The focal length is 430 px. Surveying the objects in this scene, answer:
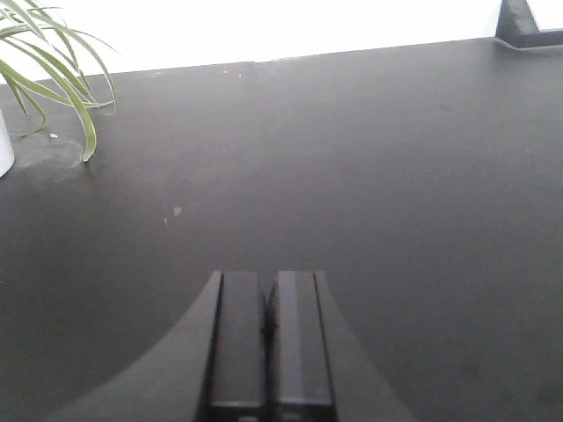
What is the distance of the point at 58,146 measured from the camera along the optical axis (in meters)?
0.559

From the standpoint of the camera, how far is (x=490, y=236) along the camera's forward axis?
0.334 m

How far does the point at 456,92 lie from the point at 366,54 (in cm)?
22.6

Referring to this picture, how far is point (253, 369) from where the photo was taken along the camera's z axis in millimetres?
83

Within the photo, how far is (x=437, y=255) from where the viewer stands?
1.053 feet

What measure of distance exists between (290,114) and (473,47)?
38.0 centimetres

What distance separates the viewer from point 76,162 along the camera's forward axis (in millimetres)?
515

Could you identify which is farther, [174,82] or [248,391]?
[174,82]

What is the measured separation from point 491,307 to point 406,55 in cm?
55.6

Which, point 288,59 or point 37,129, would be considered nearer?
point 37,129

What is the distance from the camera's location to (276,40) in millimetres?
823

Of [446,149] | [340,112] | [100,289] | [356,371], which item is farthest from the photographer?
[340,112]

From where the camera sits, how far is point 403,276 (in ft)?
0.999

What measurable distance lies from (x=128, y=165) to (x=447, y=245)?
34.4 cm

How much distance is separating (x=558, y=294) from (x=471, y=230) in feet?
0.254

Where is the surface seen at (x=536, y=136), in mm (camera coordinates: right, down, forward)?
(277, -57, 459)

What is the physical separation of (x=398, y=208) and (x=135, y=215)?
23.8 centimetres

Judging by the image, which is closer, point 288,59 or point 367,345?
point 367,345

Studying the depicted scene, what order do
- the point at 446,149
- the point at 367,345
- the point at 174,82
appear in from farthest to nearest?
the point at 174,82, the point at 446,149, the point at 367,345

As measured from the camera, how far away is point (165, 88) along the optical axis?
0.712m

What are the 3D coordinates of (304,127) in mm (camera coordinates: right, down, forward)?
(41, -78, 536)

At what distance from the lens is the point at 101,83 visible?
758 mm

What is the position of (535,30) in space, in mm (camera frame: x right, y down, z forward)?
(427, -261, 708)
